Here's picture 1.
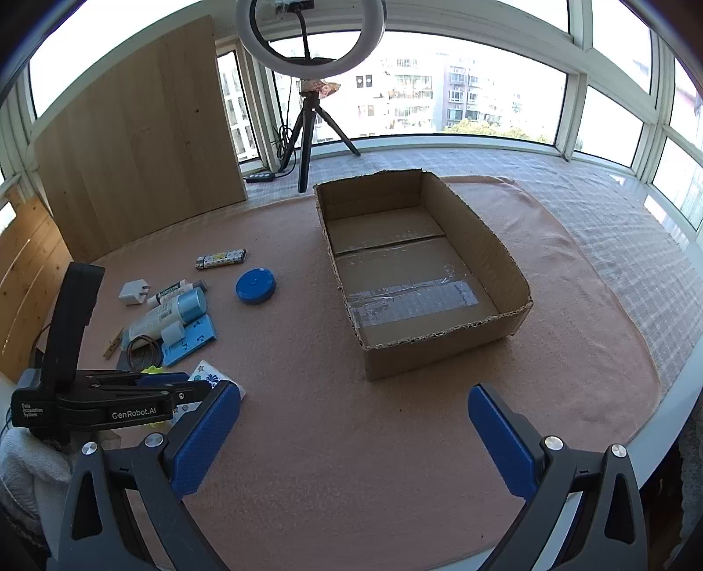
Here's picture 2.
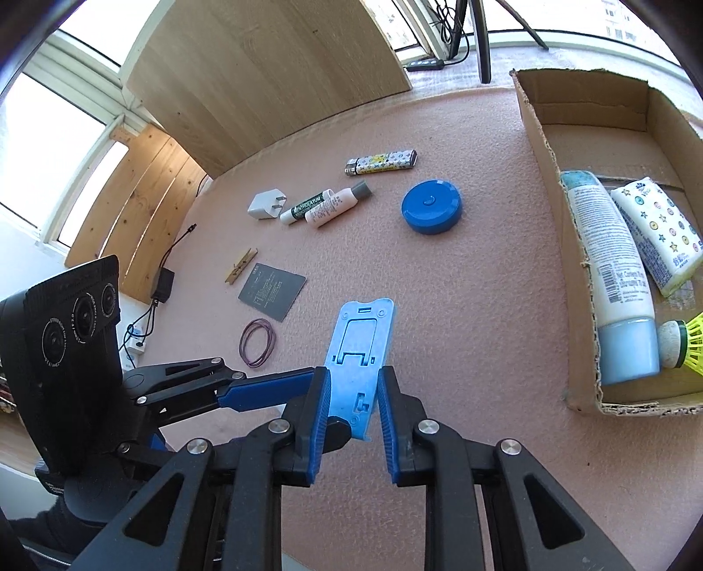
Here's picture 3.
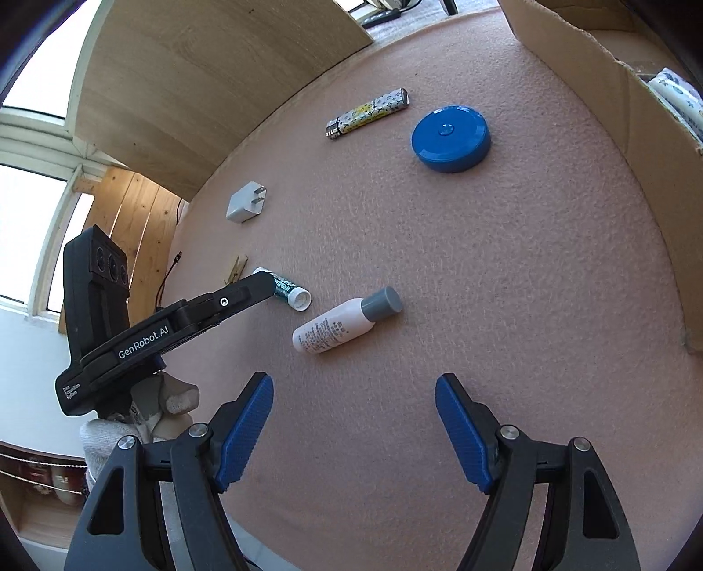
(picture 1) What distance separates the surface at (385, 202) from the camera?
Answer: 38.1 cm
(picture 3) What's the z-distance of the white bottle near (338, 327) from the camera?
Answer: 15.0 cm
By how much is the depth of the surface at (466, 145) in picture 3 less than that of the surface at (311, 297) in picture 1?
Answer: 18.5 cm
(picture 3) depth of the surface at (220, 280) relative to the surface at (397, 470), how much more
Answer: 17.8 cm
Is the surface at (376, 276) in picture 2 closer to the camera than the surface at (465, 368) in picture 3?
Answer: no
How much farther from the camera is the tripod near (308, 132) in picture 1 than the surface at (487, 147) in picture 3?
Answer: 29.3 cm
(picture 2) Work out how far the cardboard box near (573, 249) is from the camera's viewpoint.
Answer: 10.1 cm
